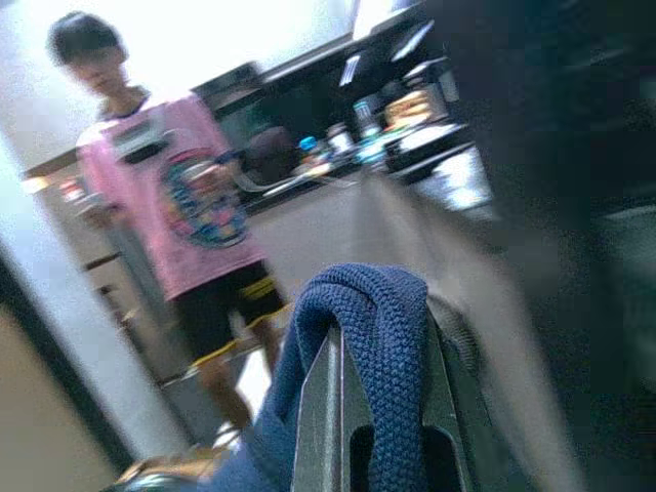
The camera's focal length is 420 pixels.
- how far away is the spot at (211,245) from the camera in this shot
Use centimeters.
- 124.0 cm
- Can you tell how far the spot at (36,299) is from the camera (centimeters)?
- 100.8 cm
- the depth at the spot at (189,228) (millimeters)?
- 1234 mm
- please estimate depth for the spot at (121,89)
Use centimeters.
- 120.9 cm
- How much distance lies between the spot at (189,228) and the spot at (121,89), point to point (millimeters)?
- 449 mm
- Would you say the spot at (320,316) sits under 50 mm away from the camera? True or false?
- False
